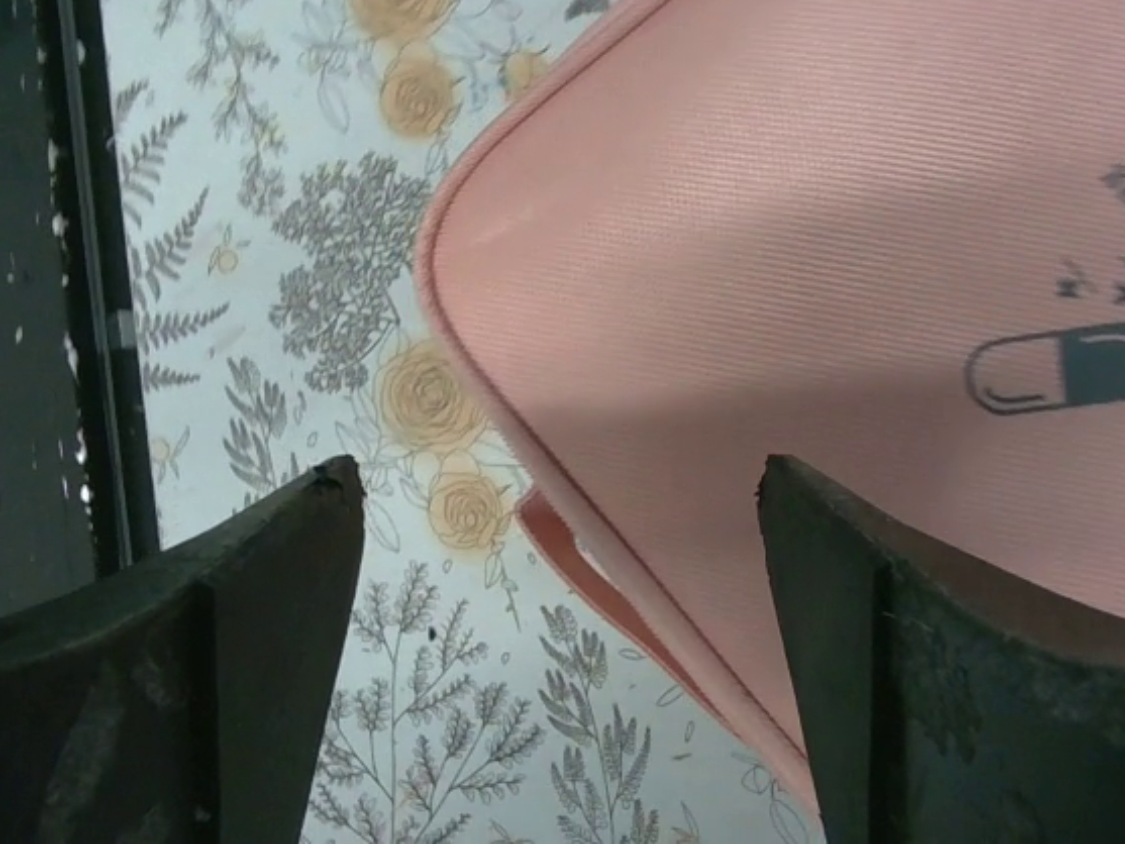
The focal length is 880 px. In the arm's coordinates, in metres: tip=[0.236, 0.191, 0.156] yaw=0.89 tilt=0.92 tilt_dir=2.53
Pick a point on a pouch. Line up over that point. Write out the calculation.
Pouch: pixel (932, 213)
Where the gripper would land: (583, 458)
Error right in the image: about 0.076 m
Error up in the image: about 0.054 m
Image right, in the arm's axes = (cos(yaw), sin(yaw)) = (cos(0.89), sin(0.89)) = (0.629, 0.777)
Image up, in the arm's axes = (-sin(yaw), cos(yaw)) = (-0.777, 0.629)
Move = error right * image right + error up * image up = 0.076 * (0.629, 0.777) + 0.054 * (-0.777, 0.629) = (0.006, 0.093) m
Target = tip + move = (0.236, 0.191) + (0.006, 0.093) = (0.242, 0.284) m
Length of the move = sqrt(0.006^2 + 0.093^2) = 0.093 m
Lined up before the move (within 0.02 m)? 0.093 >= 0.02, so no
